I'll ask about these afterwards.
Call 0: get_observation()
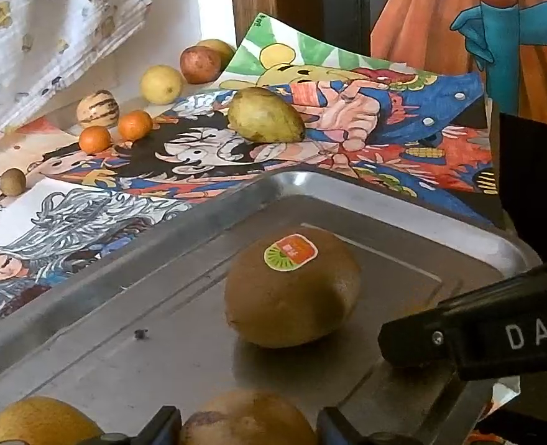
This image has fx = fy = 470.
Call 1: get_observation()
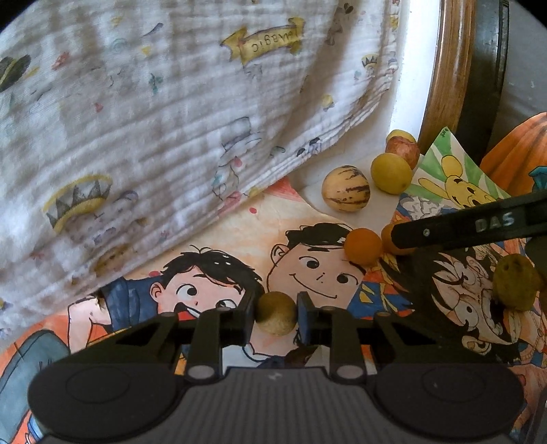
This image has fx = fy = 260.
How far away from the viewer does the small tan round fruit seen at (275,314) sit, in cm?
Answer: About 13.5 centimetres.
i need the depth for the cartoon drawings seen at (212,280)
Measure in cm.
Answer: About 18.4 centimetres.
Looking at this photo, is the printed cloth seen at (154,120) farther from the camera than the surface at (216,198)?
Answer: No.
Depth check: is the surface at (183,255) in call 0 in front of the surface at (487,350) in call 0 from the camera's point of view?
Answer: No.
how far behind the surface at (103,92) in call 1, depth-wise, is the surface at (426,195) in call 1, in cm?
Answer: About 24.8 centimetres.
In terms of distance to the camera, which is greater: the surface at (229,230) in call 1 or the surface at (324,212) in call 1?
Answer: The surface at (324,212) in call 1.
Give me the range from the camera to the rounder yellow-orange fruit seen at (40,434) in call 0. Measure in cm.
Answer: About 11.4 centimetres.
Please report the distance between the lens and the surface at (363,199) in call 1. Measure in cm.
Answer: About 25.6 centimetres.
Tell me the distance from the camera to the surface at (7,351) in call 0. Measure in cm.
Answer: About 19.9 centimetres.
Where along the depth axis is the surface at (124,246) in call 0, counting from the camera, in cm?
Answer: About 26.3 centimetres.
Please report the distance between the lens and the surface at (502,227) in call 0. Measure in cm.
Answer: About 29.4 centimetres.
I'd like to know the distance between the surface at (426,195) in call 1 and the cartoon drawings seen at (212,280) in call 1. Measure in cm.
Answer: About 32.2 centimetres.
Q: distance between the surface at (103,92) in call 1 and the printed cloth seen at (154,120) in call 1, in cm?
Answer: About 3.2 centimetres.
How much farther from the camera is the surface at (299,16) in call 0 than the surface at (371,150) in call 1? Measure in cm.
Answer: 37.9 centimetres.
